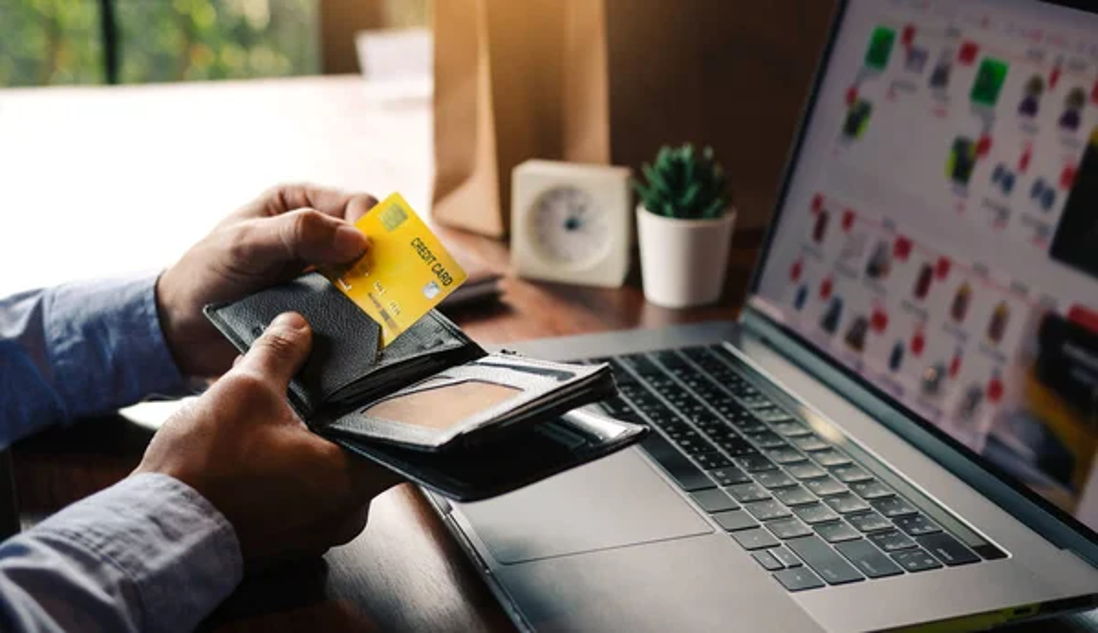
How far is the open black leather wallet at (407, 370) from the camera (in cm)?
67.7
